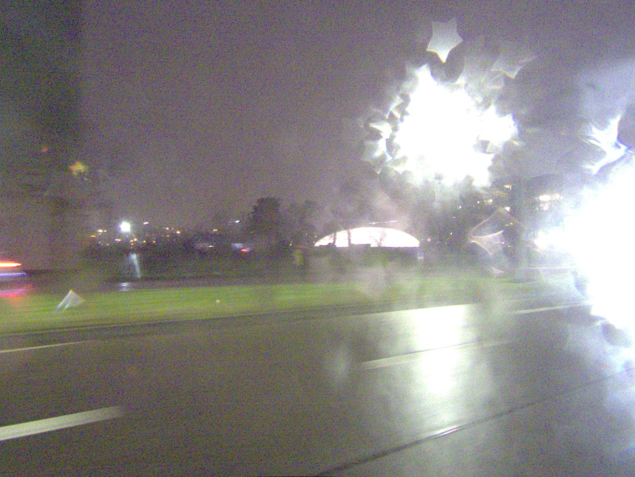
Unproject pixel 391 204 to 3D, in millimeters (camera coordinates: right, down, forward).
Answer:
(5560, -2498, 29864)

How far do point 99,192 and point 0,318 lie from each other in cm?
1412

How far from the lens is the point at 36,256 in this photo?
76.1 ft

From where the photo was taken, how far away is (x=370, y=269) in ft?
89.9

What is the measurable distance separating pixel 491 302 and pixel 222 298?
6.90 meters

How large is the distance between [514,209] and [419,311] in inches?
324

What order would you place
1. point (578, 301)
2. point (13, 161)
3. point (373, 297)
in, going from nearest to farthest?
point (373, 297), point (578, 301), point (13, 161)

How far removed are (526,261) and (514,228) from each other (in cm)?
121

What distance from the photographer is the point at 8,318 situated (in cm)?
628

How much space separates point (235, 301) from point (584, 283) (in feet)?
42.3

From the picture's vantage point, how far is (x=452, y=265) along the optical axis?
32.3m

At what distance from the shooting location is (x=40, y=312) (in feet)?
22.6

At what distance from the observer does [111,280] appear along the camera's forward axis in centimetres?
1809

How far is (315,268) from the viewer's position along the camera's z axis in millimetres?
24968

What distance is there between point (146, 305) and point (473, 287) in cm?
923

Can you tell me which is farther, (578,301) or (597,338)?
(578,301)

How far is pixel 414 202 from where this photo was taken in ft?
98.5

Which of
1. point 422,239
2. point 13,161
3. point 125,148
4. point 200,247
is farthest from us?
point 200,247

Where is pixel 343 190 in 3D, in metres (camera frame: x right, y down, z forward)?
(1.95, -3.52, 30.07)

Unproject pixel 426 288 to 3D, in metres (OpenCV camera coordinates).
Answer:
(3.13, 1.40, 11.48)

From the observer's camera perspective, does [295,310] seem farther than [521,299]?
No

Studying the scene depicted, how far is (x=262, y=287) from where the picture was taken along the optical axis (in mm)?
10789

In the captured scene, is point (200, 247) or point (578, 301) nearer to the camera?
point (578, 301)
